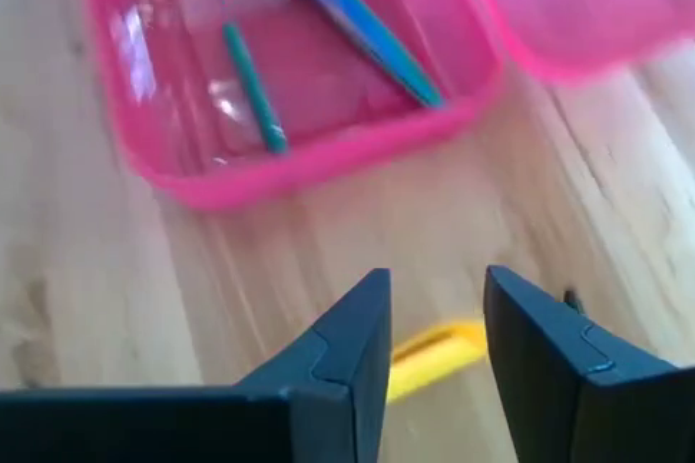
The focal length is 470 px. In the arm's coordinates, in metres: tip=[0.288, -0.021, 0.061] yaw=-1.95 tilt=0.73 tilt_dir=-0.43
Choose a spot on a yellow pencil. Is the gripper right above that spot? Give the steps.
Yellow pencil: pixel (429, 356)
Where the gripper would land: (409, 327)
Error right in the image ~ 0.007 m
Error up in the image ~ -0.011 m
Image right, in the arm's axes = (cos(yaw), sin(yaw)) = (cos(-1.95), sin(-1.95)) = (-0.370, -0.929)
Image up, in the arm's axes = (-sin(yaw), cos(yaw)) = (0.929, -0.370)
Move = error right * image right + error up * image up = 0.007 * (-0.370, -0.929) + (-0.011) * (0.929, -0.370) = (-0.013, -0.002) m
New position = tip + move = (0.288, -0.021) + (-0.013, -0.002) = (0.275, -0.023) m
Distance to move = sqrt((-0.013)**2 + (-0.002)**2) = 0.013 m
Lined up (within 0.02 m)? 0.013 < 0.02, so yes
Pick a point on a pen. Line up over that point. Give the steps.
Pen: pixel (252, 86)
Where the gripper would land: (409, 327)
Error right in the image ~ -0.066 m
Error up in the image ~ 0.098 m
Image right, in the arm's axes = (cos(yaw), sin(yaw)) = (cos(-1.95), sin(-1.95)) = (-0.370, -0.929)
Image up, in the arm's axes = (-sin(yaw), cos(yaw)) = (0.929, -0.370)
Move = error right * image right + error up * image up = -0.066 * (-0.370, -0.929) + 0.098 * (0.929, -0.370) = (0.115, 0.025) m
New position = tip + move = (0.288, -0.021) + (0.115, 0.025) = (0.403, 0.004) m
Distance to move = sqrt(0.115**2 + 0.025**2) = 0.118 m
Lined up to begin with (within 0.02 m)? 0.118 >= 0.02, so no
